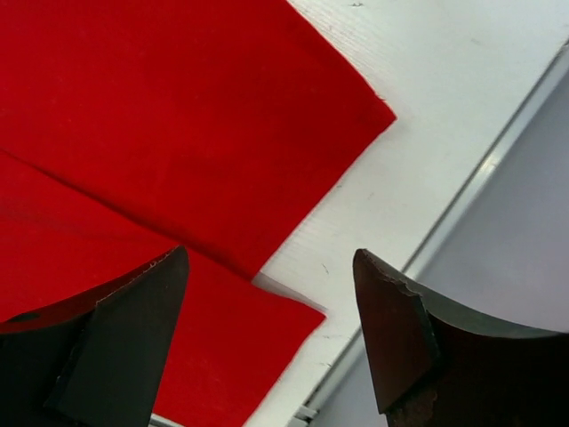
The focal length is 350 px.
From the end effector fingertips to the red cloth near (x=206, y=119) it is 12 cm.
